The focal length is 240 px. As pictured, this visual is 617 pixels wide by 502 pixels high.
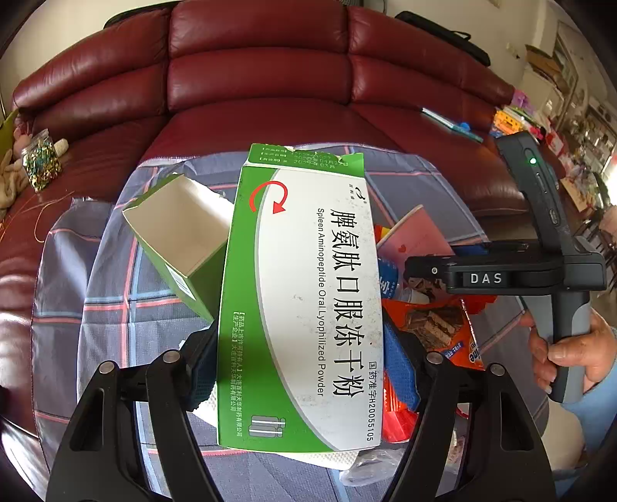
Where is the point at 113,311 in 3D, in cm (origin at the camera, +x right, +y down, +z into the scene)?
(-20.2, 6.5, 19.1)

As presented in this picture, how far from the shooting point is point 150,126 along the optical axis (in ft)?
1.885

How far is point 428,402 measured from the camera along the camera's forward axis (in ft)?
0.170

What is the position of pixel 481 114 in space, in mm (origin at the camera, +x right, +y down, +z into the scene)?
(1084, -820, 932)

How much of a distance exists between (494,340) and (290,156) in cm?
31.4

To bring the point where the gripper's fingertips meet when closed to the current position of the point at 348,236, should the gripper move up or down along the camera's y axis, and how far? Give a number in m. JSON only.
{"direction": "up", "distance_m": 0.042}

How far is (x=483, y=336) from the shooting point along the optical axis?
0.214 metres

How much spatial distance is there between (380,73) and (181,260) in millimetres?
1066

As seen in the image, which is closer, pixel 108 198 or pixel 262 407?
pixel 262 407

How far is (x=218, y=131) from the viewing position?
523mm

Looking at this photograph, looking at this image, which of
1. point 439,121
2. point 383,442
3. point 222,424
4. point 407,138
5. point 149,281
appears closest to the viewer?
point 222,424

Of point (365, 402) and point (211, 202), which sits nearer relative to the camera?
point (365, 402)

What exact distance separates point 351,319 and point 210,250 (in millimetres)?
93

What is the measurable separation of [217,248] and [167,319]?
0.120 m

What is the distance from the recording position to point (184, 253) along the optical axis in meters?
0.136

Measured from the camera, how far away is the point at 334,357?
90 mm

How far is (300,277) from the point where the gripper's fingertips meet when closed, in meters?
0.037

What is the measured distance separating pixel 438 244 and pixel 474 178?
24.48 inches

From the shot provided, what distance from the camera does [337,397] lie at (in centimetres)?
8.3

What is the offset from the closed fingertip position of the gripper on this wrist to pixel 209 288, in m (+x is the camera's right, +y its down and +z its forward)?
(-0.063, -0.009, 0.024)

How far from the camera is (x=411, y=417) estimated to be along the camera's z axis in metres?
0.122

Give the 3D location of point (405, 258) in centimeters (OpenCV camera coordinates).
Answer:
(9.6, 0.7, 20.1)

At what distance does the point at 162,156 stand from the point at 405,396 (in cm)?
56.2

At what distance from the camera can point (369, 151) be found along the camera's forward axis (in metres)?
0.403

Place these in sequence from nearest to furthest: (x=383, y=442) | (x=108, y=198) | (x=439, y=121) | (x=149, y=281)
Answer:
(x=383, y=442) < (x=149, y=281) < (x=108, y=198) < (x=439, y=121)

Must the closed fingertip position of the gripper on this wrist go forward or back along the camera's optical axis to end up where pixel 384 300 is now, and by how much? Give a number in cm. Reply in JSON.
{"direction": "forward", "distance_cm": 3.8}

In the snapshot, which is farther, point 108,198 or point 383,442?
point 108,198
